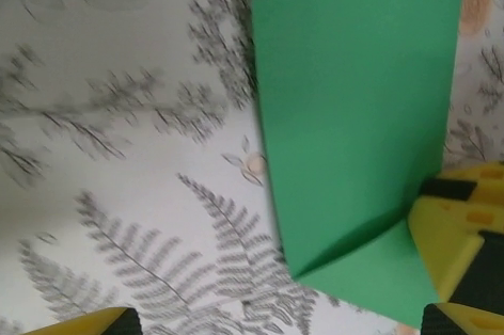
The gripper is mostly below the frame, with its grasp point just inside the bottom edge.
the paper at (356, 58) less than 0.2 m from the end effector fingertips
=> yes
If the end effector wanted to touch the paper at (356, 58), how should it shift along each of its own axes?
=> 0.028 m right, 0.043 m up, 0.086 m forward
